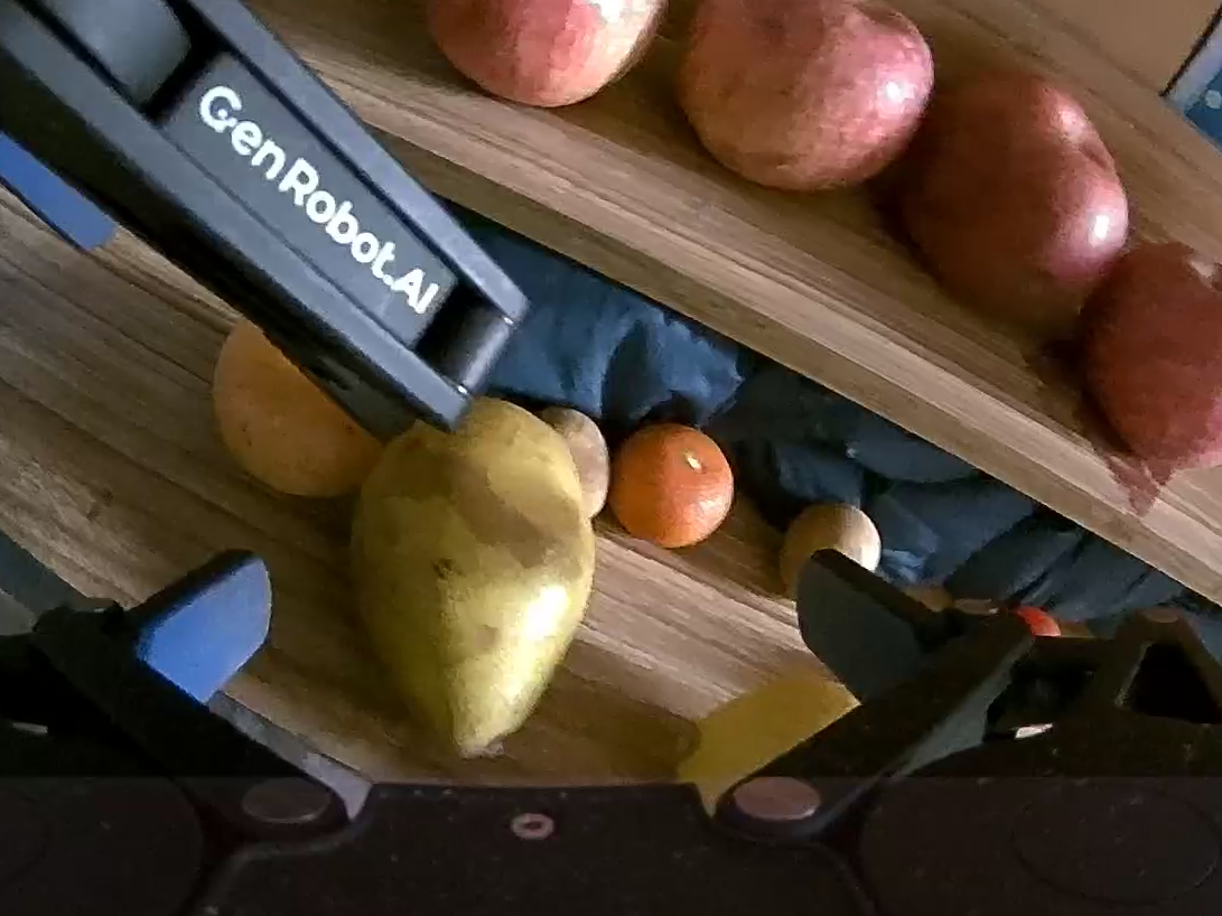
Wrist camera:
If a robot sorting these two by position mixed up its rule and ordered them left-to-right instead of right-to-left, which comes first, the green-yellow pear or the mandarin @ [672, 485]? the green-yellow pear
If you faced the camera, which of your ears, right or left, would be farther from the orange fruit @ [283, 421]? left
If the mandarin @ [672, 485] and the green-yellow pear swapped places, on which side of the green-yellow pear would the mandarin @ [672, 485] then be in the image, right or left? left
